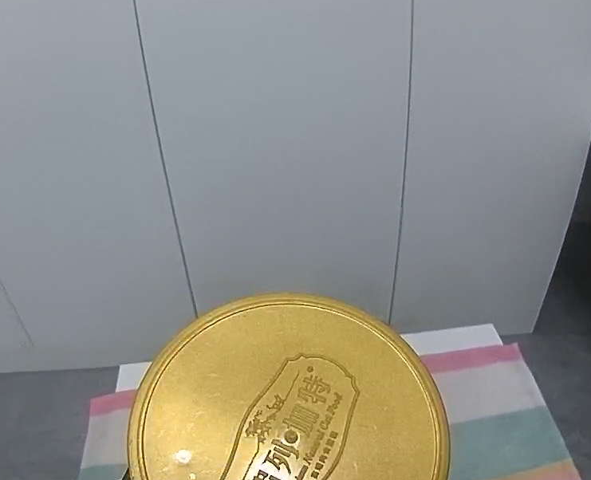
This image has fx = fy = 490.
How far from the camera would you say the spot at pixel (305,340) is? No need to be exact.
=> ~9 cm
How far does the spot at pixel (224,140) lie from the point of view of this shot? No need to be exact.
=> ~90 cm
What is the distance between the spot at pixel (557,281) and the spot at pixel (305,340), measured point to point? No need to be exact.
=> ~160 cm
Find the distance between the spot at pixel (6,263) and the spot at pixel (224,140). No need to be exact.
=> ~59 cm
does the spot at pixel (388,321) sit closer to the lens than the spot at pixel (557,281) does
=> Yes
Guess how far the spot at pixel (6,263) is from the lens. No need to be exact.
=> ~100 cm
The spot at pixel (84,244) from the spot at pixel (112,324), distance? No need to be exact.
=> ~24 cm
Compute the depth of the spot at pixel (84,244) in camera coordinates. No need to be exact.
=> ~99 cm
